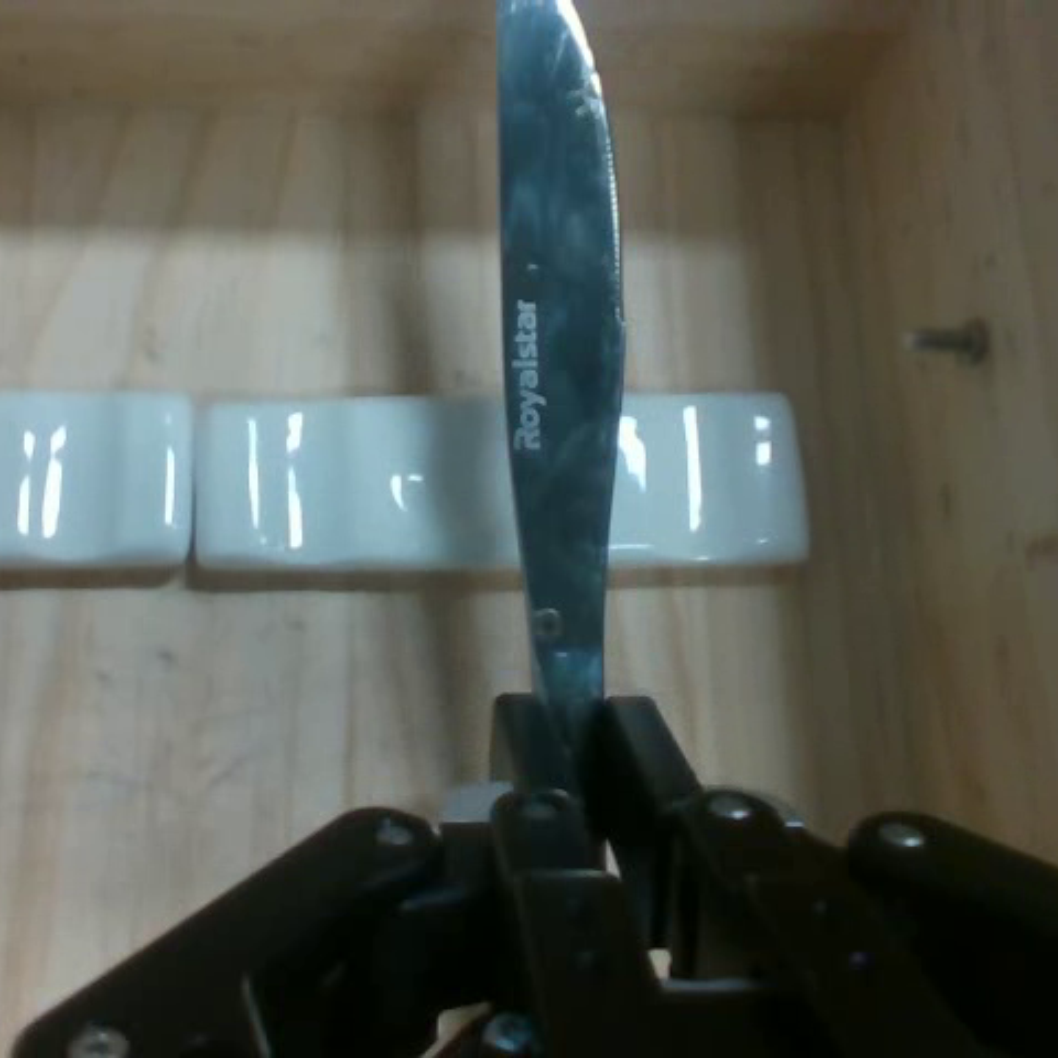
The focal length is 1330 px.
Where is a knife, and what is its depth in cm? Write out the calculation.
Position in the image: (558, 375)
Endpoints: (506, 378), (622, 375)
Size in the image = sqrt((622 - 506)^2 + (378 - 375)^2) = 116 px
Physical size ≈ 1.6 cm
Distance = focal length * physical size / size in the image = 1330 * 1.6 / 116 = 18.3 cm
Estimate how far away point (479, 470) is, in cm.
24.8
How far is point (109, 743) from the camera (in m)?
0.24
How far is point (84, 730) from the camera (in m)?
0.24
